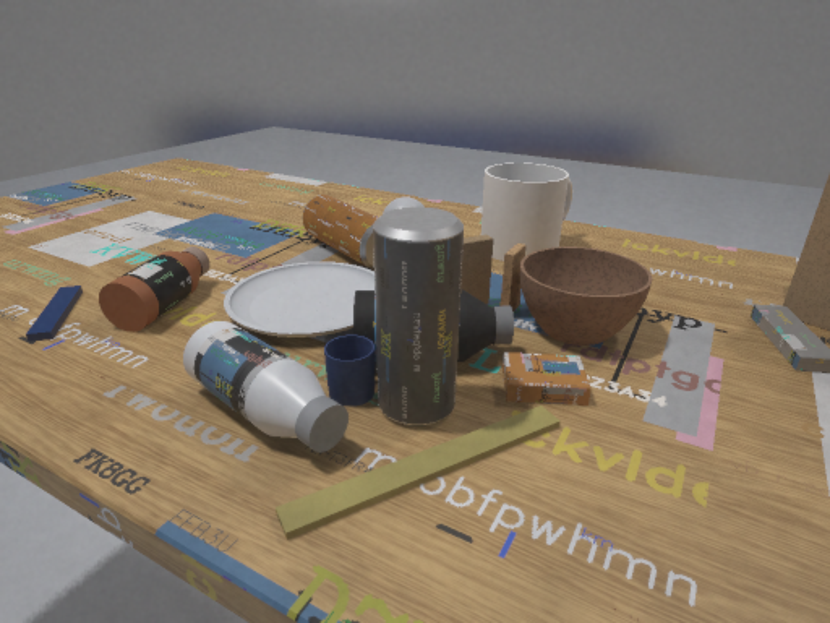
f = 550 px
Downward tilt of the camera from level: 27 degrees
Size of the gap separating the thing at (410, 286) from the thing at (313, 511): 2.0 cm
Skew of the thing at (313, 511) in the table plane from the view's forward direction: 60 degrees
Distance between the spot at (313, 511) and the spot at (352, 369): 10.1 cm
